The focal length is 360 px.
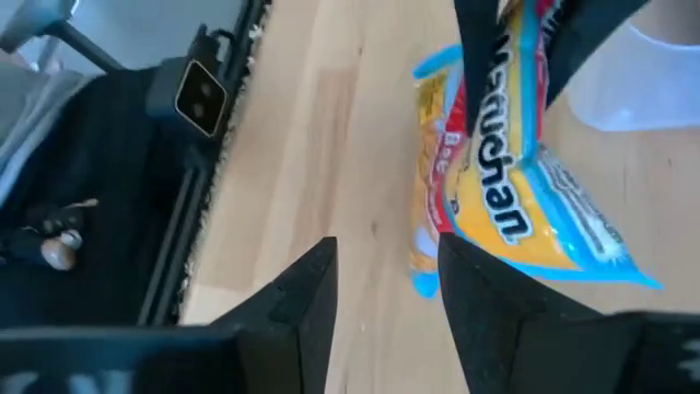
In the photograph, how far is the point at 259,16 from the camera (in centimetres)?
32.9

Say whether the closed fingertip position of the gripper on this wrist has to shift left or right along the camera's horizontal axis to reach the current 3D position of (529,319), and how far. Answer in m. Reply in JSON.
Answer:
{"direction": "right", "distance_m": 0.020}

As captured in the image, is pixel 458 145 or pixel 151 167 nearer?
pixel 458 145

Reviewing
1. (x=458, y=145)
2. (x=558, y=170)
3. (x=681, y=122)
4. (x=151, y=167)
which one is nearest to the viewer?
(x=558, y=170)

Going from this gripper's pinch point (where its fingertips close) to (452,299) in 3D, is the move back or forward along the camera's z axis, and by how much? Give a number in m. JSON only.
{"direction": "back", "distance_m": 0.018}

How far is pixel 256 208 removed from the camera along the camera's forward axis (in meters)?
0.26

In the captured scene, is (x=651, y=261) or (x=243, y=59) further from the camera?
(x=243, y=59)

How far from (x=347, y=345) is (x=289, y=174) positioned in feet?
0.41

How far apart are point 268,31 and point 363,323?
0.858 feet

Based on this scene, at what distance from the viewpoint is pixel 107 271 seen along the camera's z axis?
0.40 metres

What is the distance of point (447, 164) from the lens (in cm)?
15.9

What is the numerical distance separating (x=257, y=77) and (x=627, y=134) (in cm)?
27.5

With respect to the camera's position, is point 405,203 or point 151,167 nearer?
point 405,203

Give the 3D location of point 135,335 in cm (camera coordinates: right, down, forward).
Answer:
(-2.1, 1.4, 3.5)

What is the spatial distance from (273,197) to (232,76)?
0.399ft

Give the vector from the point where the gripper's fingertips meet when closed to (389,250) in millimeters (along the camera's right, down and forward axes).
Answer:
(15, 16, 120)

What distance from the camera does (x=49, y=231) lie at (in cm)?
42.2

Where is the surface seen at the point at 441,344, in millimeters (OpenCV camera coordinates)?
(53, 85, 205)

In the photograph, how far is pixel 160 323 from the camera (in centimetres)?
24.0

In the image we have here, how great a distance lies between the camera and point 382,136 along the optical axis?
259mm

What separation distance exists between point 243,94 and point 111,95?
31.6 centimetres

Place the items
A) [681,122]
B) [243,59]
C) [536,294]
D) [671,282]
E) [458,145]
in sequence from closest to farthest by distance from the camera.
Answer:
[536,294] < [458,145] < [671,282] < [681,122] < [243,59]

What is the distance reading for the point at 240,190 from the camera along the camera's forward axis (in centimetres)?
26.7

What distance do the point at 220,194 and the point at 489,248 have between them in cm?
20.3

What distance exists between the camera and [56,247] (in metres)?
0.39

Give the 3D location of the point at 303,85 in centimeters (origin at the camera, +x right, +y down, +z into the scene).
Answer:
(-3.8, -9.0, 28.9)

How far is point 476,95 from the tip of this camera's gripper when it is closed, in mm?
82
